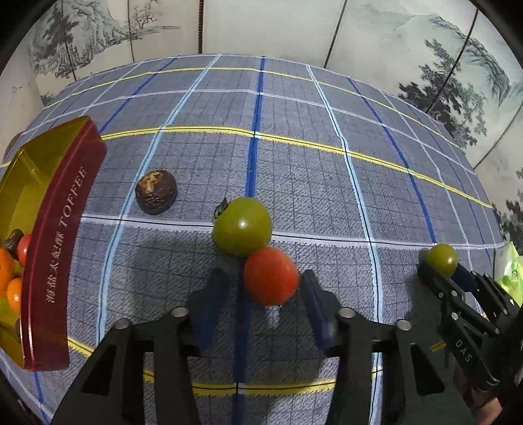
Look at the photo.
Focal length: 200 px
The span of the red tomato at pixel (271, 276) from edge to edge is 2.9 cm.
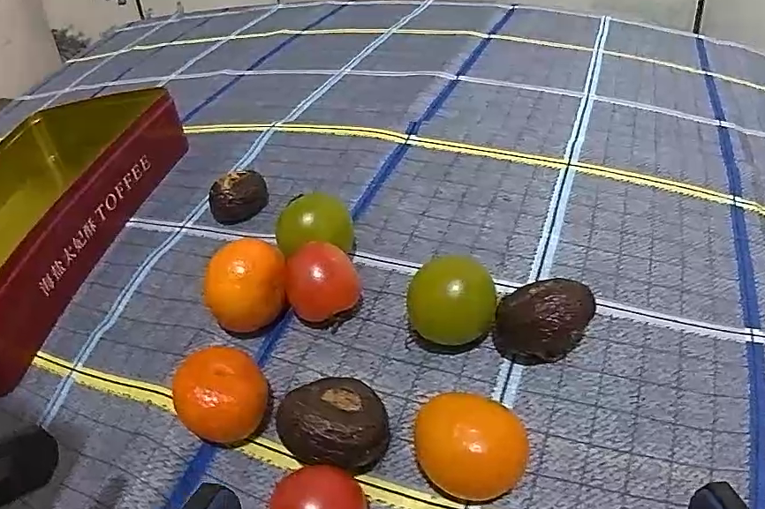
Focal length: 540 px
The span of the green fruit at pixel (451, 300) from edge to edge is 3.5 cm.
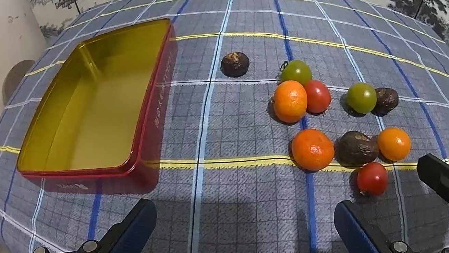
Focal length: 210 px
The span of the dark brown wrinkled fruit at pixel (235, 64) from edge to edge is 3.5 cm.
